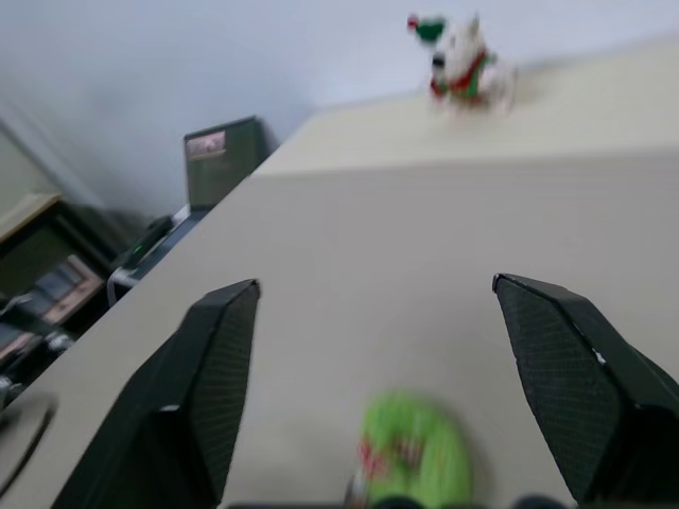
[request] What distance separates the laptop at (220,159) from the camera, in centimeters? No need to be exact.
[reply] 93 cm.
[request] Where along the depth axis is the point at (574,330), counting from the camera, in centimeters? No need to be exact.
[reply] 7 cm.
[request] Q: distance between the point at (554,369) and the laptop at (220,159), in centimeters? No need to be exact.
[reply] 93 cm.
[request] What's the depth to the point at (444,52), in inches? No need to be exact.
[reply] 17 in.
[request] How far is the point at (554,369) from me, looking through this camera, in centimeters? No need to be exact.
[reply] 8 cm.
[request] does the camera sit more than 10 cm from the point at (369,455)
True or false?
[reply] True.
